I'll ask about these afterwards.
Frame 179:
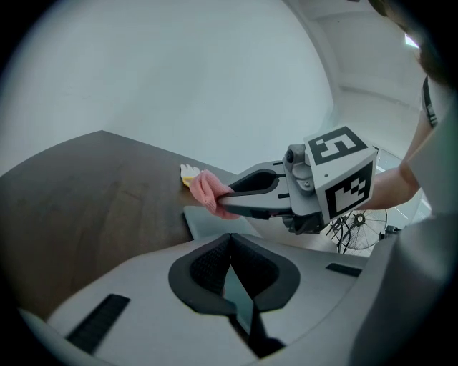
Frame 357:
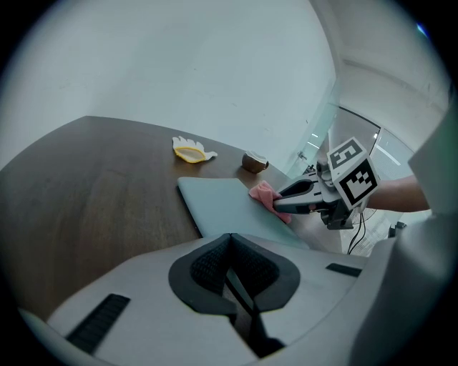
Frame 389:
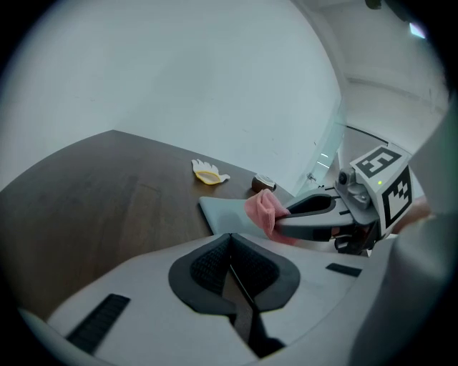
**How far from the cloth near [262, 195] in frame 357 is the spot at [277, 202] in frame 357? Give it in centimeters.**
3.3

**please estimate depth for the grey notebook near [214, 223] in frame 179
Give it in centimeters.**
20.7

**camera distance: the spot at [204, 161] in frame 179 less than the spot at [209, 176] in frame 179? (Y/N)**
N

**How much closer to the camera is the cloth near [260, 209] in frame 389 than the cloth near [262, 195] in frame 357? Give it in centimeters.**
7.4

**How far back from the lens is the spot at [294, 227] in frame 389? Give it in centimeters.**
12.3

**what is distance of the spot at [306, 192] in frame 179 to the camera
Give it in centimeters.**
10.3

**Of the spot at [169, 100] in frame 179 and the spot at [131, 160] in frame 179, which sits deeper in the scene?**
spot at [169, 100] in frame 179

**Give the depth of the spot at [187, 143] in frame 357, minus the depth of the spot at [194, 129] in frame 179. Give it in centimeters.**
-18.5

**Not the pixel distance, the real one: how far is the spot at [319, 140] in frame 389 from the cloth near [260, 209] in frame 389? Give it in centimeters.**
176.0

